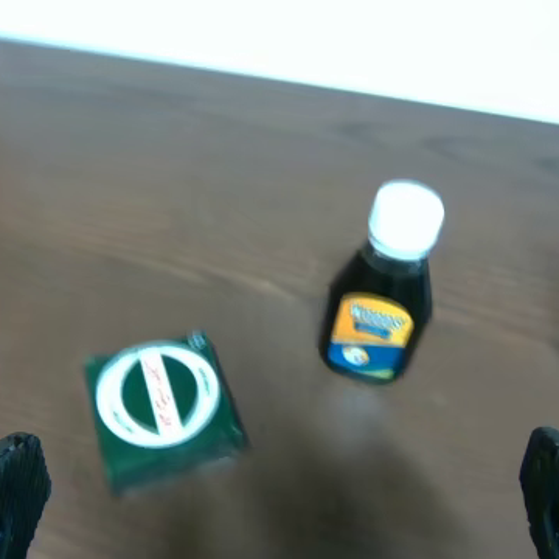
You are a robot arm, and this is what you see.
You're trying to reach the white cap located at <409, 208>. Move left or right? right
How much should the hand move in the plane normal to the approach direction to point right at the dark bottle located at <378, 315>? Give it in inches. 2.1 inches right, 2.1 inches down
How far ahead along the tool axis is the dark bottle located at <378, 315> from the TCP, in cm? 14.5 centimetres
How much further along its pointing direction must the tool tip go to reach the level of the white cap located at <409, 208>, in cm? 14.1 centimetres
